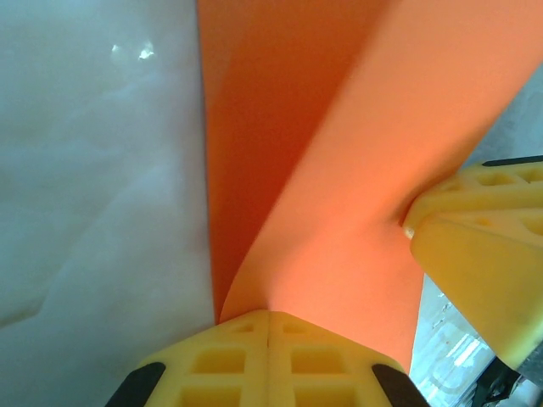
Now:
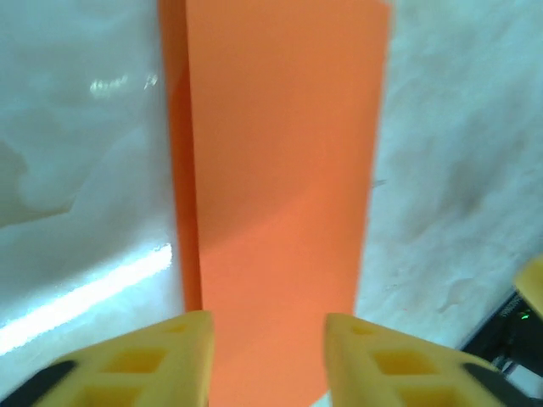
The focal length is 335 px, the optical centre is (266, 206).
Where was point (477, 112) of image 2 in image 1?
out of view
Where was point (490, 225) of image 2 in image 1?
hidden
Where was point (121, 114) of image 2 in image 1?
[130, 152]
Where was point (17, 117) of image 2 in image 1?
out of view
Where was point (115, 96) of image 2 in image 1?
[120, 121]
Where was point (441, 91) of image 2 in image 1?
[530, 94]
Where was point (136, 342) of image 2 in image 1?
on the gripper
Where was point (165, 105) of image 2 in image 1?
[202, 132]
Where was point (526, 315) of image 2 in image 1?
out of view
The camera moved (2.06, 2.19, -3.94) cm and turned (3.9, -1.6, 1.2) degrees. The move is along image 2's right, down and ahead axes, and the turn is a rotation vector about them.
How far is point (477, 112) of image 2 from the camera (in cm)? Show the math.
Same point in image 1: out of view, so can't triangulate
Depth by eye: about 20.8 cm
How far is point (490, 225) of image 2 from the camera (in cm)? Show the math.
Same point in image 1: hidden, so can't triangulate
Depth by eye: about 27.3 cm
